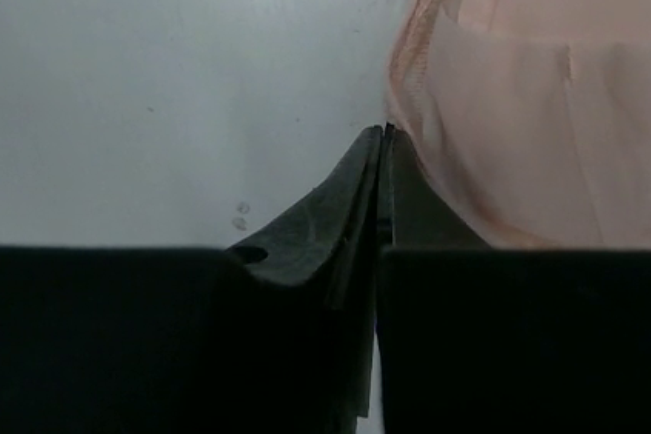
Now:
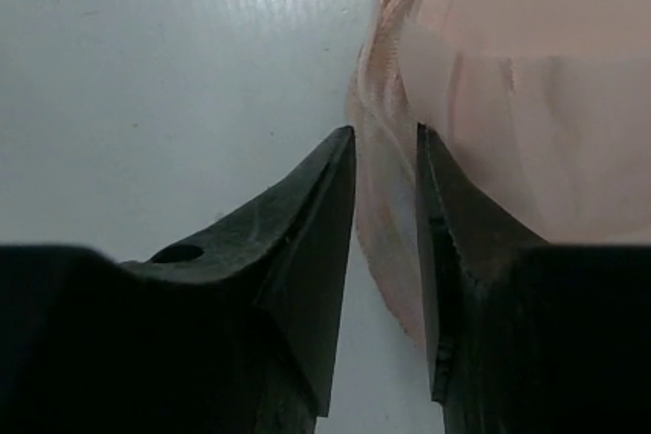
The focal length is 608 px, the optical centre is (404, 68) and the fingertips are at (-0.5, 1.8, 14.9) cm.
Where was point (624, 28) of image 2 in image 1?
out of view
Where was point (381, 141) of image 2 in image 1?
[420, 132]
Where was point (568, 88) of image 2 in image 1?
[634, 76]
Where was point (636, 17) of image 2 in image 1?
out of view
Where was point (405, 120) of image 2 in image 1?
[441, 112]
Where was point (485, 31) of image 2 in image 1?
[539, 17]
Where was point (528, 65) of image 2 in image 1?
[588, 52]
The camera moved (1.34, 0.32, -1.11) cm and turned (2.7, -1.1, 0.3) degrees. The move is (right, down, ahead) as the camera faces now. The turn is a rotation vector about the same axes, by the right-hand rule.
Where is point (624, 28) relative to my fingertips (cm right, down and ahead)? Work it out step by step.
In image 1: out of view, so can't triangulate
Estimated depth ≈ 13.4 cm
Right of the camera = (x - centre x) × depth / focal length = (624 - 404) × 13.4 / 608 = 4.8 cm
Down from the camera = (y - centre y) × depth / focal length = (28 - 68) × 13.4 / 608 = -0.9 cm
Offset = (right, down, depth) - fingertips = (4.8, -0.9, 13.4) - (-0.5, 1.8, 14.9) = (5.3, -2.7, -1.5) cm
Between the fingers? no
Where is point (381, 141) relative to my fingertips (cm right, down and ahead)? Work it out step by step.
In image 1: (420, 132)
Lens distortion: small
Corrected for the turn = (420, 132) rotated by (-2.7, 1.1, -0.3) degrees = (432, 161)
Disparity in x = 432 - 381 = 51 px
Pixels from centre = 432 - 404 = 28 px
Depth = (focal length × move right - pixels from centre × move ahead) / disparity = (608 × 1.34 - 28 × (-1.11)) / 51 = (814.72 - (-31.08)) / 51 = 845.8 / 51 = 16.6 cm
Right of the camera = (x - centre x) × depth / focal length = (381 - 404) × 16.6 / 608 = -0.6 cm
Down from the camera = (y - centre y) × depth / focal length = (141 - 68) × 16.6 / 608 = 2.0 cm
Offset = (right, down, depth) - fingertips = (-0.6, 2.0, 16.6) - (-0.5, 1.8, 14.9) = (-0.1, 0.2, 1.7) cm
Between the fingers? maybe
